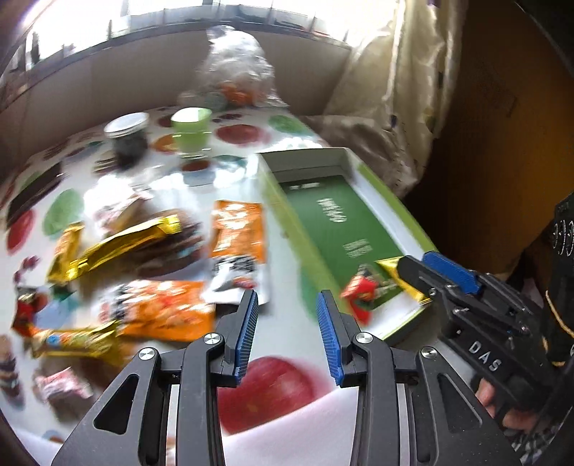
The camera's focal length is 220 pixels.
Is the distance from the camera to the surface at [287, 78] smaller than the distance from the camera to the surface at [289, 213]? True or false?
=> false
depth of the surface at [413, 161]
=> roughly 53.9 centimetres
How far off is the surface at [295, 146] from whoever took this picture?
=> roughly 35.5 centimetres
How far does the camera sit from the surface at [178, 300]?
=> roughly 16.4 centimetres
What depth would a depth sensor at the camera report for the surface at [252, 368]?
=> roughly 15.2 centimetres
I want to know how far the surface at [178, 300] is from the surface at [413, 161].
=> roughly 66.2 centimetres
